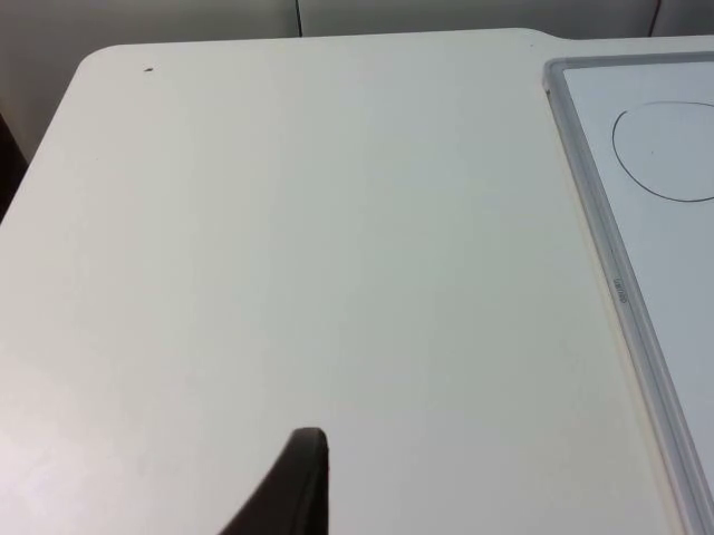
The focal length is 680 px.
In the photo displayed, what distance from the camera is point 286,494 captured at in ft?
0.290

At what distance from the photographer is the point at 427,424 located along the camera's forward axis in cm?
43.3

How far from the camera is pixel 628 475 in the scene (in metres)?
0.404

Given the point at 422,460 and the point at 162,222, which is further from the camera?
the point at 162,222

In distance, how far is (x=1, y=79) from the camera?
0.865 metres

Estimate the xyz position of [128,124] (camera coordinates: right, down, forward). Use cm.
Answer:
(-22.3, -15.0, 66.3)

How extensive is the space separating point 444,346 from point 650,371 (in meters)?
0.133

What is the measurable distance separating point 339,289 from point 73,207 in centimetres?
25.2

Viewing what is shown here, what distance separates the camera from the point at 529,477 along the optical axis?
406mm

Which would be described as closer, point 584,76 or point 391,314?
point 391,314

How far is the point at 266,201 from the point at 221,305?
115 mm

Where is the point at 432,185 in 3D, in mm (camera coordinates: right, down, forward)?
(61, -80, 581)

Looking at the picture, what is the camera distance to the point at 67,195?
1.963 feet

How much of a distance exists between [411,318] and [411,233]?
86mm

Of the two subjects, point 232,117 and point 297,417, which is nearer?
point 297,417

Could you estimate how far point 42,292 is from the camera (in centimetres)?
52.6

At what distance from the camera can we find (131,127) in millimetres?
659
